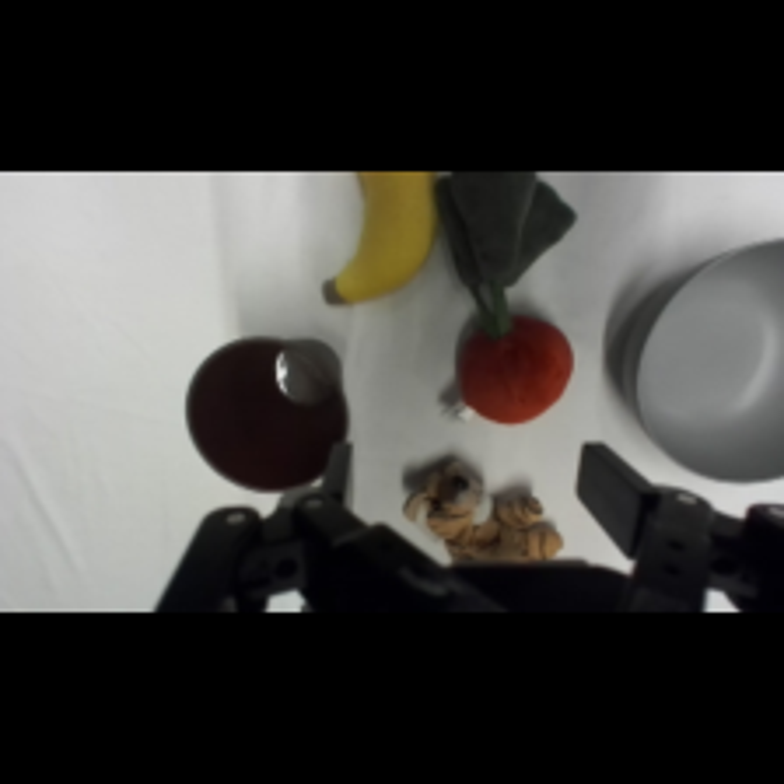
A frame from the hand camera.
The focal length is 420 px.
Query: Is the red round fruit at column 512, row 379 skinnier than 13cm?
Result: Yes
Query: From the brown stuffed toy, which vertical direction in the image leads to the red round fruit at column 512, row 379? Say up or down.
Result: up
